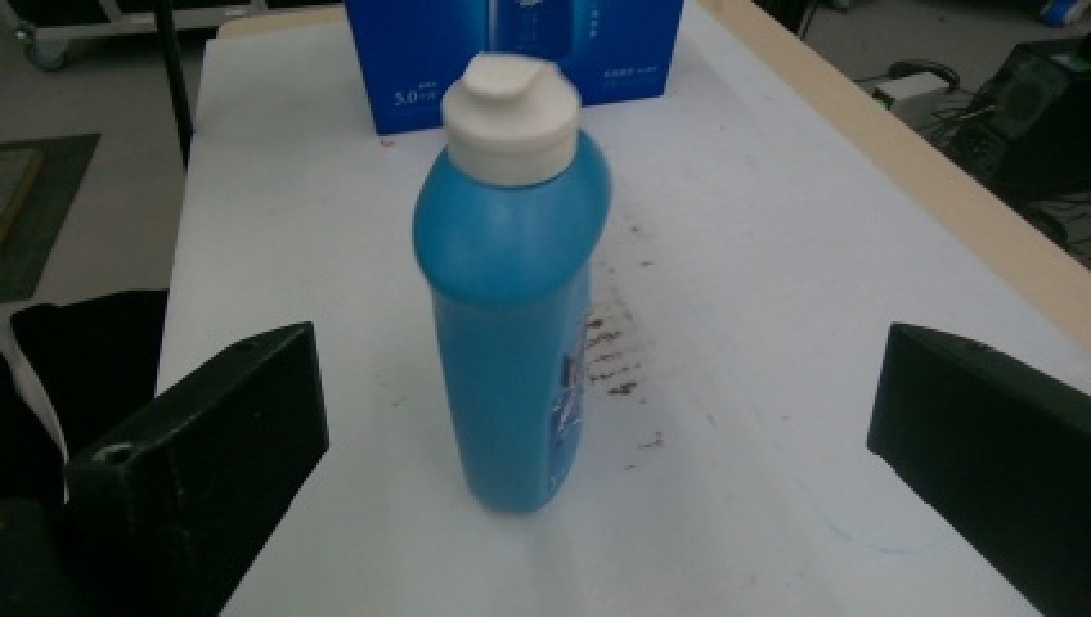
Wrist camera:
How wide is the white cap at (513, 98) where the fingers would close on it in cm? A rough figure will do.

3

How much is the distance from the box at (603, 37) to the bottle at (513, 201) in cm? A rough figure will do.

35

